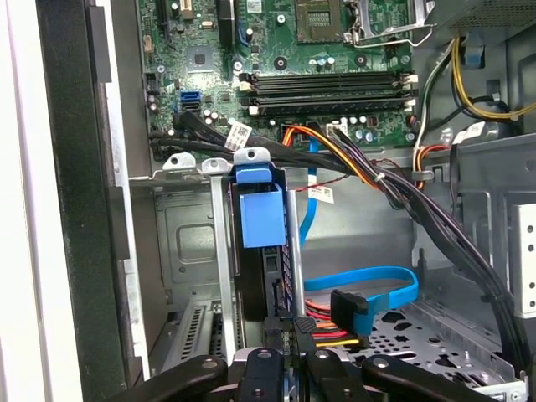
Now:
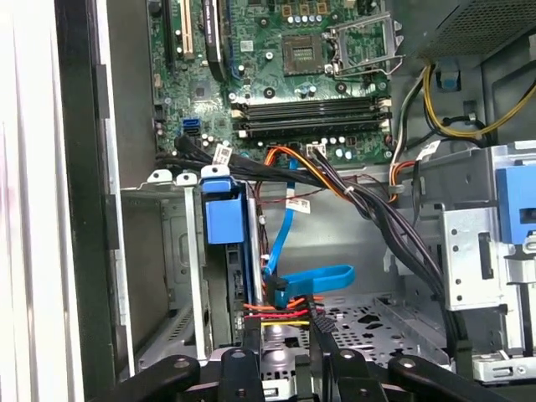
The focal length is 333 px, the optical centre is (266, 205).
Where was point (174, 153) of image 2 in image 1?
[171, 132]
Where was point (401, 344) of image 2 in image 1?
[443, 349]
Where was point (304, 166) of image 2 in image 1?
[328, 149]
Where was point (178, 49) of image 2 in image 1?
[173, 6]
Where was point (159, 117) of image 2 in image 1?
[151, 89]
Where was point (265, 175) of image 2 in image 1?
[288, 159]
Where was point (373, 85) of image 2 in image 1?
[395, 58]
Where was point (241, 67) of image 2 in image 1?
[250, 31]
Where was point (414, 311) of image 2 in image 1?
[438, 307]
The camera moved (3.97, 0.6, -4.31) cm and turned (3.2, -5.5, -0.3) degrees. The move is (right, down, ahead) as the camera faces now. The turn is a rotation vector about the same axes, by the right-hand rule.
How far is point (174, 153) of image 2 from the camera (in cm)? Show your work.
In image 1: (171, 132)
Lens distortion: small
With the camera's turn undone = (171, 132) rotated by (-3.2, 5.5, 0.3) degrees = (206, 152)
Disparity in x = 206 - 174 = 32 px
Pixels from centre = 206 - 266 = -60 px
Depth = (focal length * move right - pixels from centre * move ahead) / disparity = (333 * 3.97 - (-60) * (-4.31)) / 32 = (1322.01 - 258.6) / 32 = 1063.41 / 32 = 33.2 cm
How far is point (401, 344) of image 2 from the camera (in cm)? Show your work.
In image 1: (443, 349)
Lens distortion: small
With the camera's turn undone = (443, 349) rotated by (-3.2, 5.5, 0.3) degrees = (491, 382)
Disparity in x = 491 - 401 = 90 px
Pixels from centre = 491 - 266 = 225 px
Depth = (focal length * move right - pixels from centre * move ahead) / disparity = (333 * 3.97 - 225 * (-4.31)) / 90 = (1322.01 - (-969.75)) / 90 = 2291.76 / 90 = 25.5 cm
